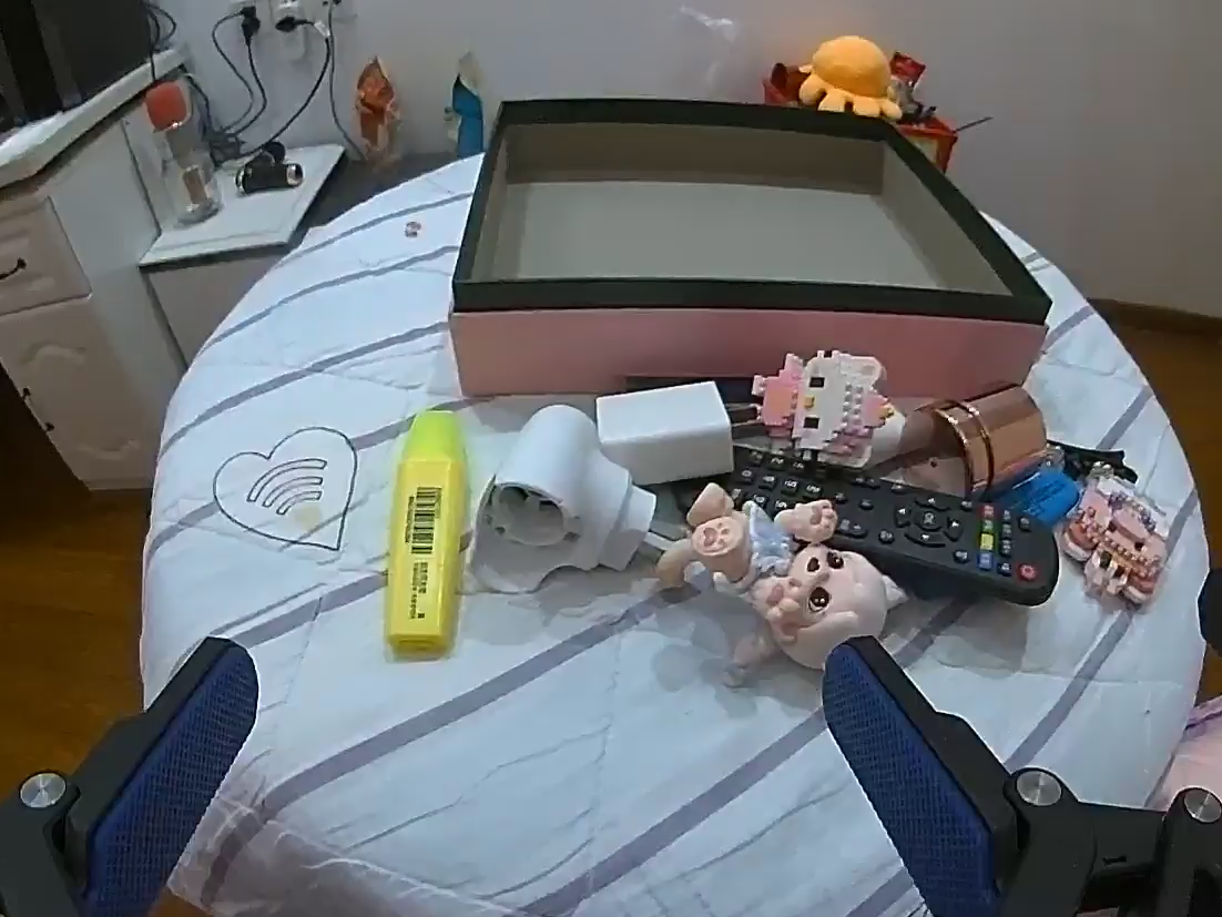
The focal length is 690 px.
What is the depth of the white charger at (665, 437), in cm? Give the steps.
Physical span ≈ 3.7 cm
Edges: (658, 388), (672, 482)
Span in pixels = √((672 - 658)² + (482 - 388)²) = 95 px
Depth = focal length × physical span / span in pixels = 690 × 3.7 / 95 = 26.9 cm
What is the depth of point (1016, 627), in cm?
20.1
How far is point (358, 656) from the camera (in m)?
0.218
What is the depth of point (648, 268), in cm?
36.3
